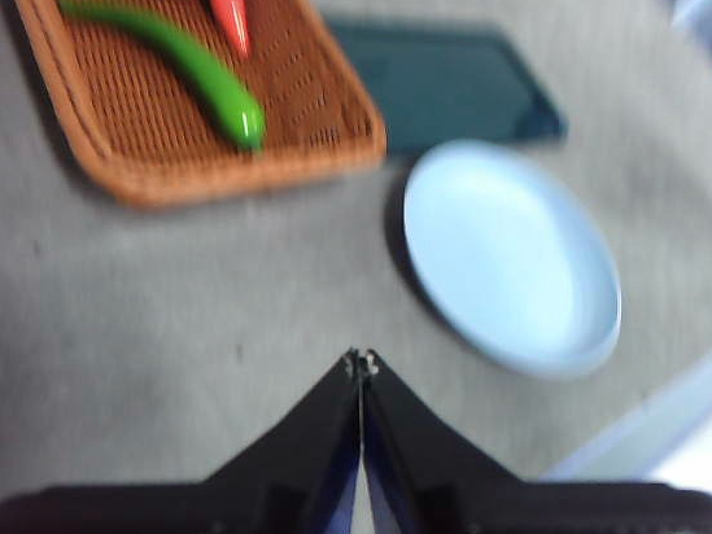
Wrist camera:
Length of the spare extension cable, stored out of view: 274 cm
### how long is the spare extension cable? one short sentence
The spare extension cable is 274 cm long.

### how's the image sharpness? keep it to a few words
soft and a bit blurry

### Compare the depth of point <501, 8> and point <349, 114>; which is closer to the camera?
point <349, 114>

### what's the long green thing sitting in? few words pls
a brown woven basket

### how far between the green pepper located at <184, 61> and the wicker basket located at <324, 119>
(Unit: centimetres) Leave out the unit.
9.9

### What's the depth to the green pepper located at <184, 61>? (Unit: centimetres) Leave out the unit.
38.4

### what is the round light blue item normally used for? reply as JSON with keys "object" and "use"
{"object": "plate", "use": "serving or holding food"}

